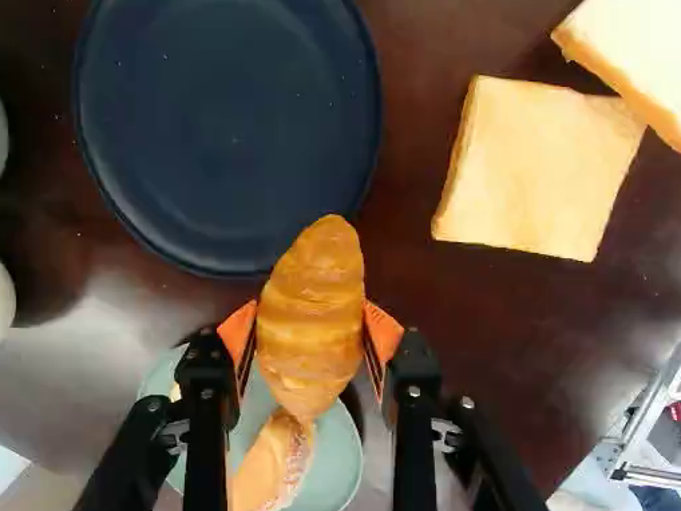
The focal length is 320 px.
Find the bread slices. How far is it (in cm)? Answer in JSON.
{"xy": [537, 165], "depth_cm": 21.4}
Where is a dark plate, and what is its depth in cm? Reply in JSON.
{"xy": [228, 99], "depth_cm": 25.4}
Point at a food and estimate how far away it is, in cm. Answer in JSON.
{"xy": [269, 468], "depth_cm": 29.2}
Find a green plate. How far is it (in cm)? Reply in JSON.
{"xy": [337, 468], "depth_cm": 34.0}
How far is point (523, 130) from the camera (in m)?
0.209
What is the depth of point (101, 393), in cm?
38.5
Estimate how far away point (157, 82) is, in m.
0.260
